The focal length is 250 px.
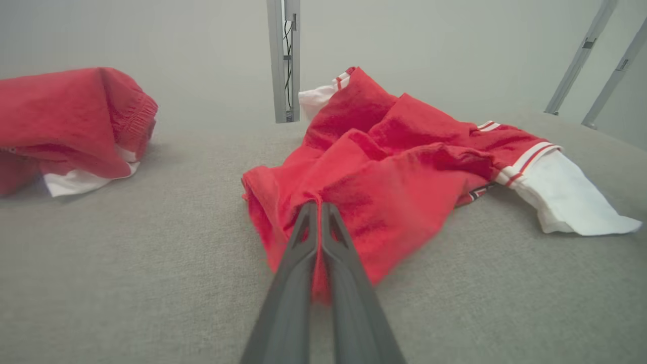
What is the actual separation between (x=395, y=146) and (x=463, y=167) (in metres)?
0.068

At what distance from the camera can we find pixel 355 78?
24.7 cm

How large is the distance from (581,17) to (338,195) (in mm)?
1104

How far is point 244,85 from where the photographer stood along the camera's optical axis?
1.999 ft

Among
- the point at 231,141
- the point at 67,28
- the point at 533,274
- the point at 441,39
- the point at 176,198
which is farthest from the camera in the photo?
the point at 441,39

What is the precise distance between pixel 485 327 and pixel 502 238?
0.084 m

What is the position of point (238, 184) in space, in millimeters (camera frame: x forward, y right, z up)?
(249, -82, -11)

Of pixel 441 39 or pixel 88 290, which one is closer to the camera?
pixel 88 290

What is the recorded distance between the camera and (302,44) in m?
0.600

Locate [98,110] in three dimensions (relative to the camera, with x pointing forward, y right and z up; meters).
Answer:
(0.208, -0.190, 0.054)

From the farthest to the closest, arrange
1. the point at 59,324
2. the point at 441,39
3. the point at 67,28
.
the point at 441,39, the point at 67,28, the point at 59,324

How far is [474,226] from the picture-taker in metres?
0.213

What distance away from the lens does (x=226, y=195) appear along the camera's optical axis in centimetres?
23.6

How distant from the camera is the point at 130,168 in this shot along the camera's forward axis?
25.7 centimetres

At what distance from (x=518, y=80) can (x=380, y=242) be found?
98.1 centimetres

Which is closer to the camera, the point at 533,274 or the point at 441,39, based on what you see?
the point at 533,274

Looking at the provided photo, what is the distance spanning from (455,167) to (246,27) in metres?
0.522

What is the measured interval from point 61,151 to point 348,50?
593 millimetres

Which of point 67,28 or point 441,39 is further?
point 441,39

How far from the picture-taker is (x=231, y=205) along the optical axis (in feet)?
0.738

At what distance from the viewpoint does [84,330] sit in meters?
0.139

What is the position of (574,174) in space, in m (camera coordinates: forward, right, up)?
(0.257, 0.273, -0.001)

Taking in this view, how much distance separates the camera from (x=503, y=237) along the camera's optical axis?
0.205m
